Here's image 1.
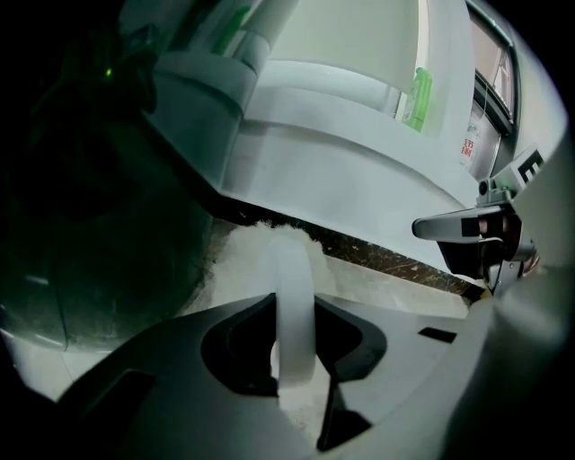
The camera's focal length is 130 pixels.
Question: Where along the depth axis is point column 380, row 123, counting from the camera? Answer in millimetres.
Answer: 226 mm, roughly.

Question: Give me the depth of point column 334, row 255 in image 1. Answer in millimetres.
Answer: I'd estimate 426 mm.

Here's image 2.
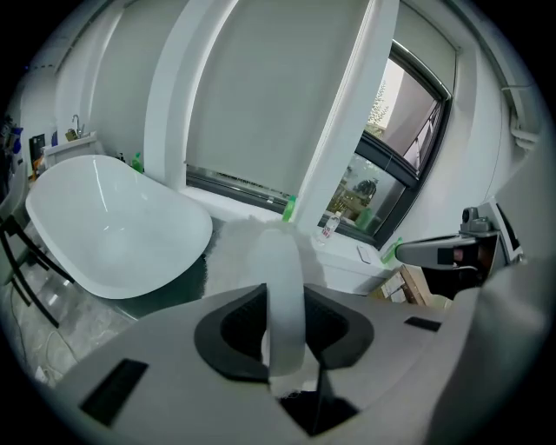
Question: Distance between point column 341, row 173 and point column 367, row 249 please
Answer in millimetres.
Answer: Around 723 mm, point to point.

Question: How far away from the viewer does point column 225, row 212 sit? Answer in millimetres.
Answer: 736 mm, roughly.

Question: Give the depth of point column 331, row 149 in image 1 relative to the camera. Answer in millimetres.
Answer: The depth is 295 mm.

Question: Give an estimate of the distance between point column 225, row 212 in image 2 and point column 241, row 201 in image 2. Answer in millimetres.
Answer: That's roughly 191 mm.

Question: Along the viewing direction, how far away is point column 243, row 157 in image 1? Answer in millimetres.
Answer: Estimated at 357 mm.

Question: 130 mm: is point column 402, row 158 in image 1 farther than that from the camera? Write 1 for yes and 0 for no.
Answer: 1

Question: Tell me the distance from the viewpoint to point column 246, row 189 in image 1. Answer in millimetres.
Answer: Point column 246, row 189 in image 1 sits about 401 mm away.

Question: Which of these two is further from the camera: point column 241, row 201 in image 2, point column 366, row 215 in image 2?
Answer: Point column 366, row 215 in image 2, by depth.

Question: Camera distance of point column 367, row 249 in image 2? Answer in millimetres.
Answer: It's roughly 896 mm from the lens.

